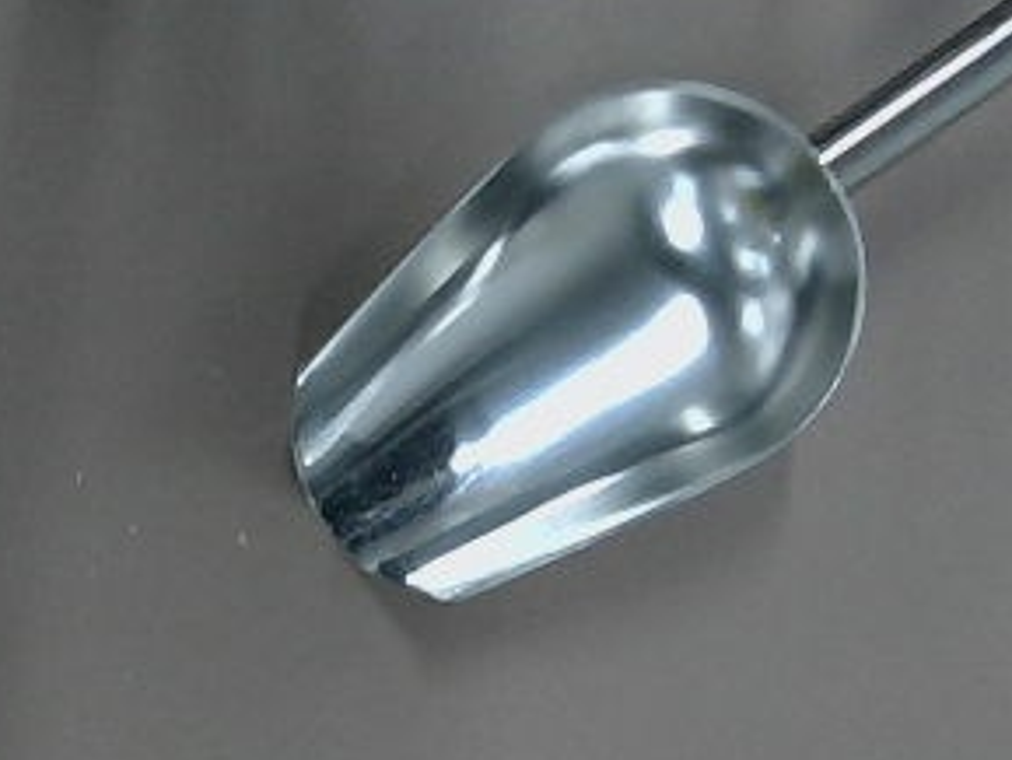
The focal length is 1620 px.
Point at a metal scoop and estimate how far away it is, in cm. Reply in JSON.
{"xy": [621, 323], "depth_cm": 40.5}
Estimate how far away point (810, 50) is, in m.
0.45
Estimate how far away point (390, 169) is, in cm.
42.8
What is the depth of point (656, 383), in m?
0.41
